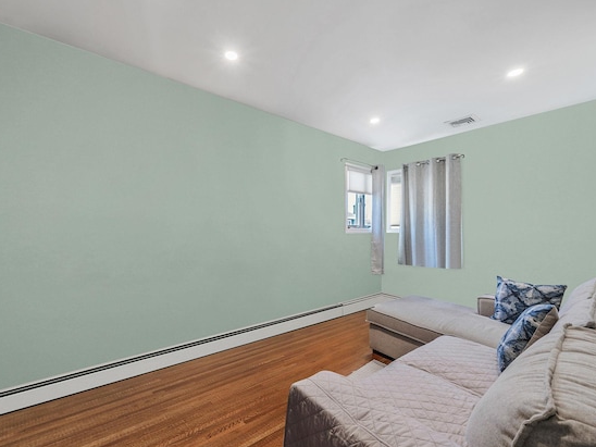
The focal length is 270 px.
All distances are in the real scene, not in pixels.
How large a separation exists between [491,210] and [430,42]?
8.17ft

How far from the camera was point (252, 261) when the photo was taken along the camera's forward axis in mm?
2989

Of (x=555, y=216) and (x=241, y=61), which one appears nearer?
(x=241, y=61)

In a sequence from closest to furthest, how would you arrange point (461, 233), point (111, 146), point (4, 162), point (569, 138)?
1. point (4, 162)
2. point (111, 146)
3. point (569, 138)
4. point (461, 233)

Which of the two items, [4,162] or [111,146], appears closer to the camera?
[4,162]

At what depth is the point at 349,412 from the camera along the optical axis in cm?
98

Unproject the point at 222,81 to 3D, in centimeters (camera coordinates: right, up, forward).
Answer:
(-71, 133, 243)

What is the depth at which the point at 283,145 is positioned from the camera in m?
3.28

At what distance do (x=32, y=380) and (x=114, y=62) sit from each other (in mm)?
2474

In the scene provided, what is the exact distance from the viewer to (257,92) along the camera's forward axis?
2664mm

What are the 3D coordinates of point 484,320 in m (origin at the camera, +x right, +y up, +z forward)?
(1.54, -0.80, 2.35)

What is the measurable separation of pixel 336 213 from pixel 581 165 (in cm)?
263

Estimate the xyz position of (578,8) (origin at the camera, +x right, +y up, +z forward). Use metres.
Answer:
(1.68, 1.31, 1.73)

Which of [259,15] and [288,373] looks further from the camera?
[288,373]

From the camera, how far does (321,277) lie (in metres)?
3.74

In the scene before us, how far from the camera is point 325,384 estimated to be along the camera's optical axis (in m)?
1.12

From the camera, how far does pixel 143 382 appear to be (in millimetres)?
2096

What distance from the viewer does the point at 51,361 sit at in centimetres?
183

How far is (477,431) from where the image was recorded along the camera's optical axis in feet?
2.40

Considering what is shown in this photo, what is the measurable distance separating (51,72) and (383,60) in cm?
252

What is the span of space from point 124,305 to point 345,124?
317cm

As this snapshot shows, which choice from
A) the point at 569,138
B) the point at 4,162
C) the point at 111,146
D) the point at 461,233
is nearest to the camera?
the point at 4,162

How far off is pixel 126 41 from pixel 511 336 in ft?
10.2
